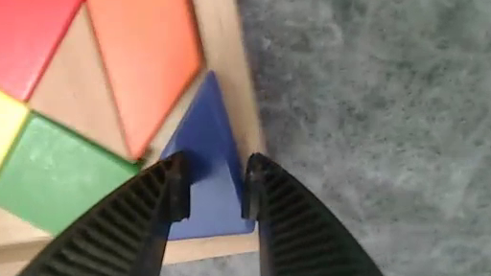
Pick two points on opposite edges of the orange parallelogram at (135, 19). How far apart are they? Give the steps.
Physical span ≈ 2.6 cm
Edge pixels: (94, 29), (191, 7)
Apparent span = √((191 − 94)² + (29 − 7)²) = 99 px
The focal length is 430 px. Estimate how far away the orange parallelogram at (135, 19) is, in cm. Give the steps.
Depth = focal length × physical span / apparent span = 430 × 2.6 / 99 = 11.3 cm
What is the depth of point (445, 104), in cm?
12.5
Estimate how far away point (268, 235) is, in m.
0.095
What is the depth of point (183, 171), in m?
0.115
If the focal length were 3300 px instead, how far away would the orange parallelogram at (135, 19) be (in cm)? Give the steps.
Depth = focal length × physical span / apparent span = 3300 × 2.6 / 99 = 86.7 cm
